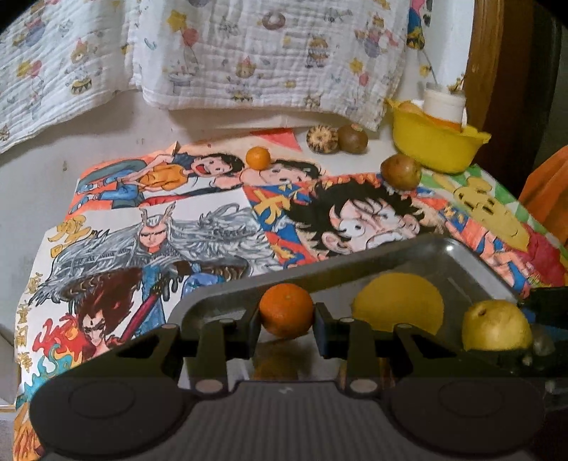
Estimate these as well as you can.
Along the camera's viewing axis, the metal tray at (472, 262) is 231 mm out.
The nearer to the camera, of the brown round fruit at (401, 171) and the point at (267, 230), is the point at (267, 230).
The depth of the yellow bowl at (435, 151) is 383 mm.
In this image, the depth of the point at (235, 73) is roughly 314 mm.
